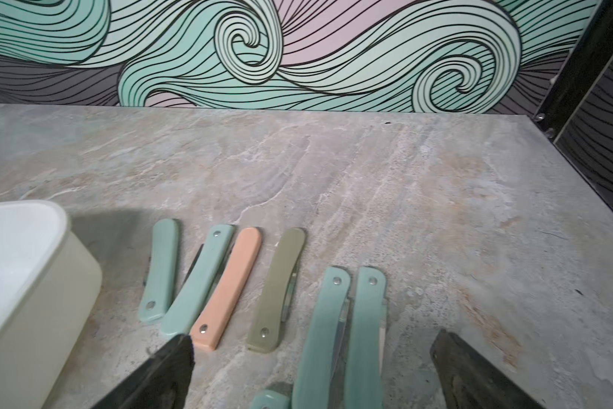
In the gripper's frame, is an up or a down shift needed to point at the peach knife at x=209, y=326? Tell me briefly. Shift down.
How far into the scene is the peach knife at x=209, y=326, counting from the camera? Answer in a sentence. Looking through the camera, the peach knife at x=209, y=326 is about 17.6 cm away.
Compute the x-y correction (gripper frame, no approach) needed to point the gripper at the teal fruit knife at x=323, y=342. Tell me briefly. You'd move 1.0 cm right and 6.1 cm down.
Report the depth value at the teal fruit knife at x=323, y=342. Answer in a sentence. The teal fruit knife at x=323, y=342 has a depth from the camera of 16.5 cm.
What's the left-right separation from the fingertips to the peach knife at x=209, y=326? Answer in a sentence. The sideways correction needed to align the end effector with the peach knife at x=209, y=326 is 7.0 cm left.
